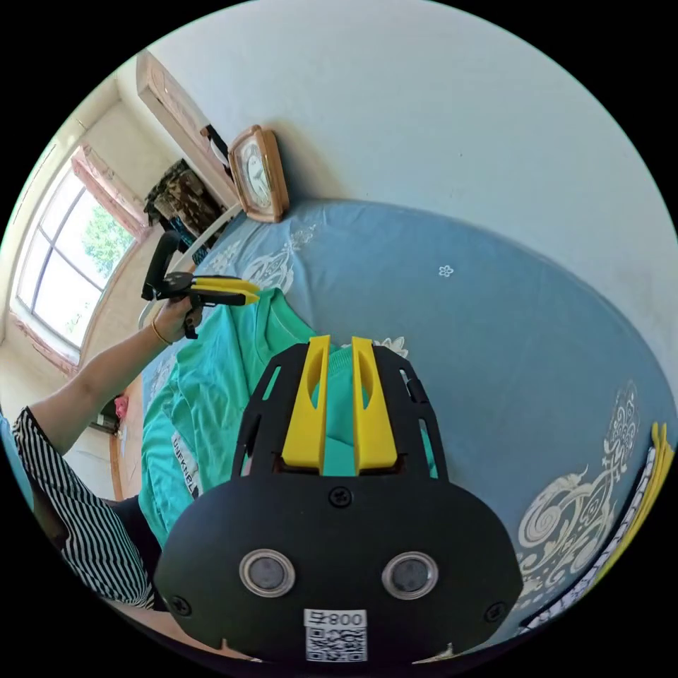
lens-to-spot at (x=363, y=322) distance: 274 millimetres
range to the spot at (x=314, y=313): 316 millimetres
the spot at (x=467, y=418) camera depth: 173 millimetres
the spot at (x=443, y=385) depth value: 198 millimetres
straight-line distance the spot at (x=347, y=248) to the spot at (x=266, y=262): 234 millimetres
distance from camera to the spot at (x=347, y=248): 357 millimetres
